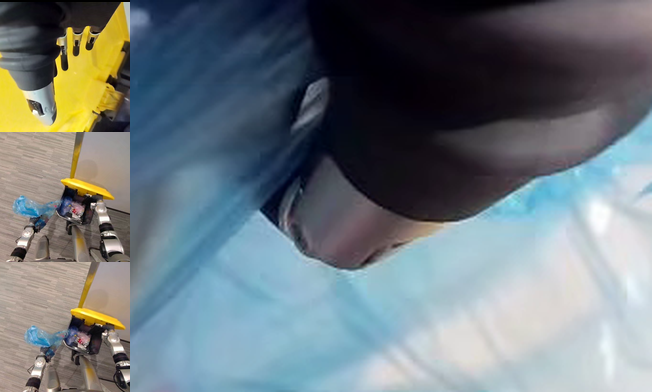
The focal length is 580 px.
Find how much deeper pixel <291, 6> is than pixel <534, 31> in this image. In centimetres, please.
2.6
Find how much deeper pixel <440, 197> is than pixel <490, 41> in this image. In centimetres, please.
2.1
Estimate depth: pixel <446, 196>. In centimetres, please.
8.1
In this picture, how far from the camera is pixel <635, 4> in centimetres?
5.8
From the viewpoint of this shot, is pixel <411, 111> under 4 cm away? Write 1 for yes and 0 for no.
0
